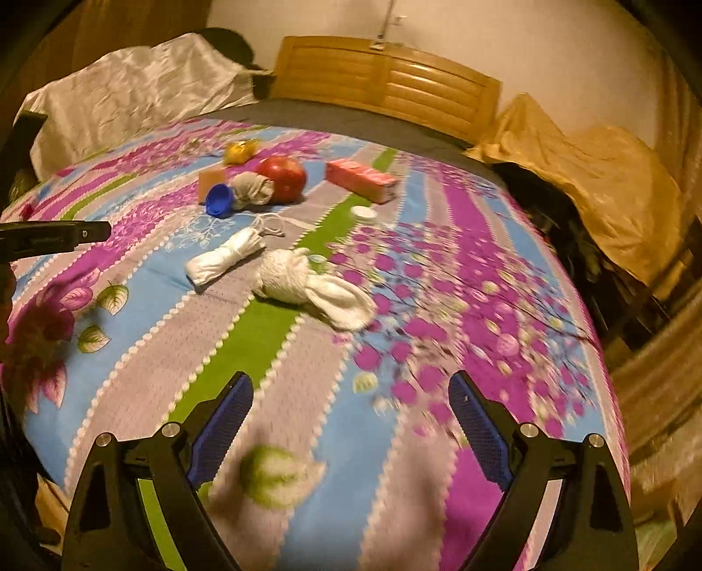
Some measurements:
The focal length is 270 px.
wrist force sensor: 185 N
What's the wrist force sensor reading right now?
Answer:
The wrist force sensor reads 185 N.
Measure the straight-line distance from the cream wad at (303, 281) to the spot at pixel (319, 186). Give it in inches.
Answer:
11.5 inches
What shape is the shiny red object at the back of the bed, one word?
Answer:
Round
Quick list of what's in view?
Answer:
Bed with patterned sheet, wooden headboard, white cloth bundles, red round object, blue round object, red box, draped fabric, gripper fingers
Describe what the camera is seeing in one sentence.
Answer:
Black gripper fingers are in front of a bed with a colorful striped floral sheet, with several small items scattered on it and a wooden headboard behind.
